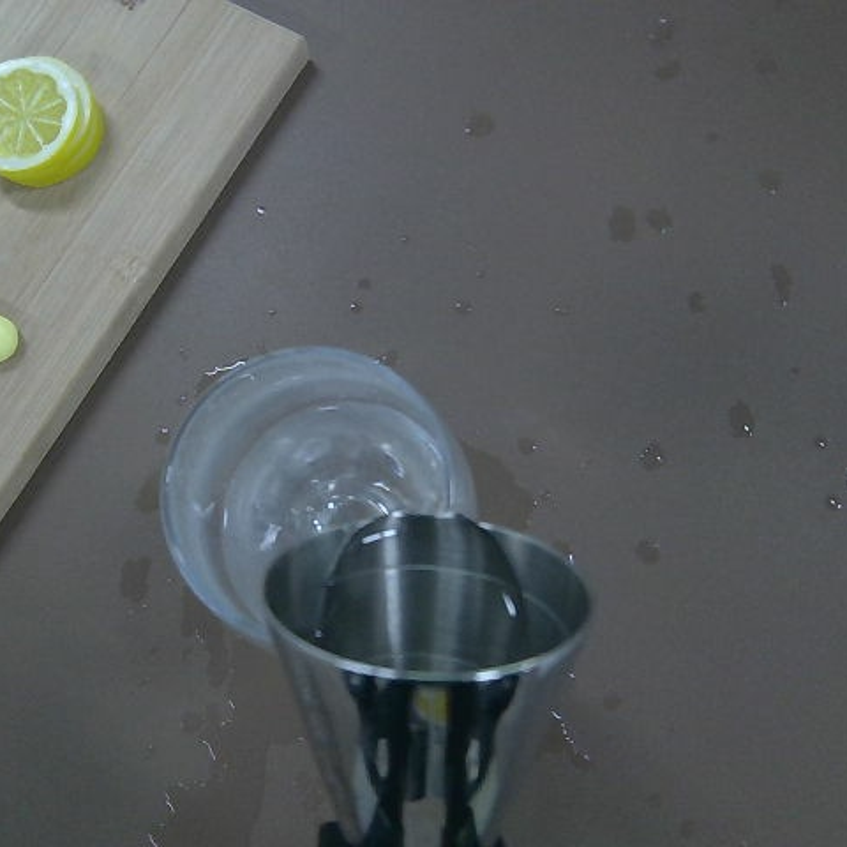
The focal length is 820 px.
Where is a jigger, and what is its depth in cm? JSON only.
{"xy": [429, 630], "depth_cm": 16.8}
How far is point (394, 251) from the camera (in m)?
0.390
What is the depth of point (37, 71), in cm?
38.6
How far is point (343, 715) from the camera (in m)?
0.139
